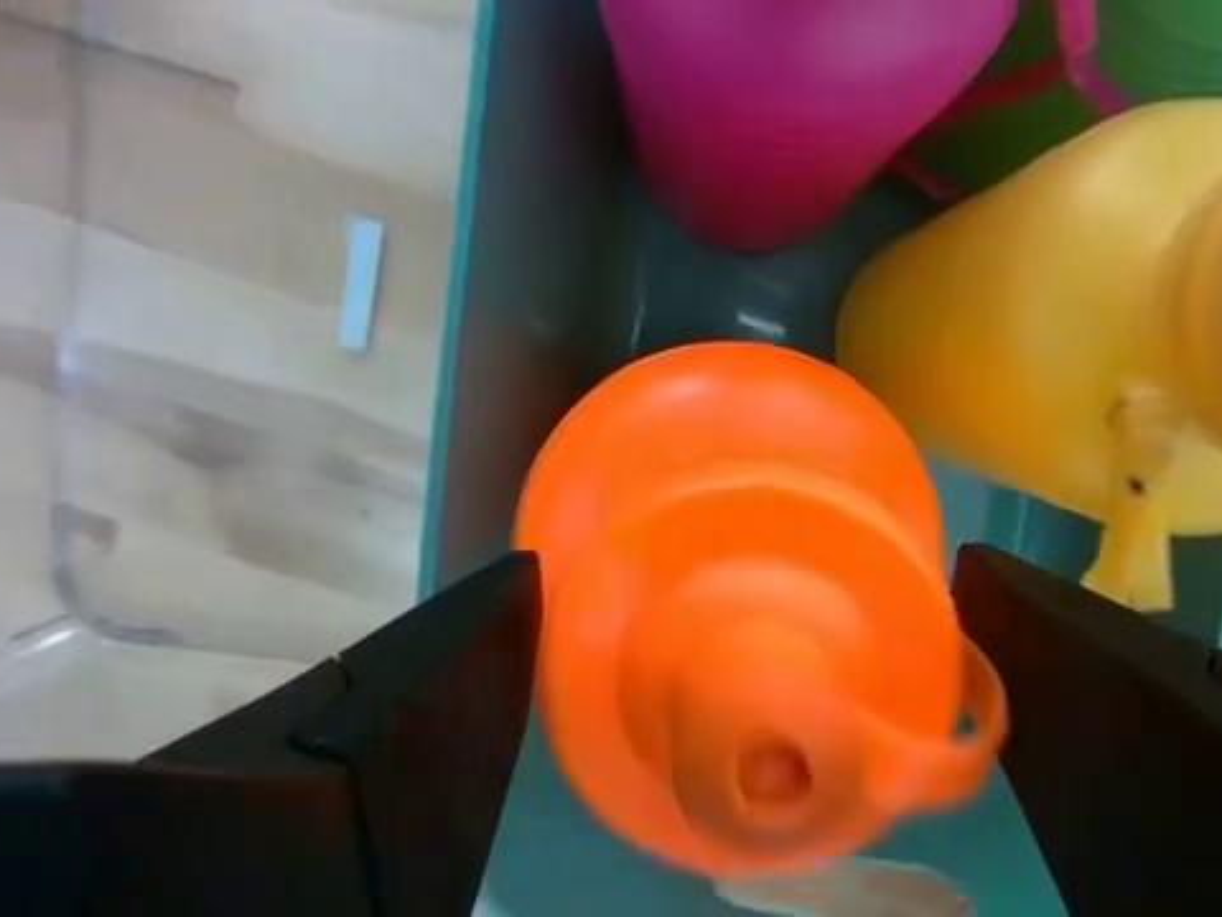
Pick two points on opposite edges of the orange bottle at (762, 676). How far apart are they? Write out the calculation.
Real span ≈ 6.8 cm
Endpoints: (653, 357), (825, 858)
Span in pixels = √((825 - 653)² + (858 - 357)²) = 530 px
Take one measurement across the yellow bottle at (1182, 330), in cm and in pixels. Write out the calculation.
Real span ≈ 6.8 cm
Endpoints: (1162, 104), (1200, 533)
Span in pixels = √((1200 - 1162)² + (533 - 104)²) = 431 px
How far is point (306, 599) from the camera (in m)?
0.27
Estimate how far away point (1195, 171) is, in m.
0.12
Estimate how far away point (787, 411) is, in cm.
11.4
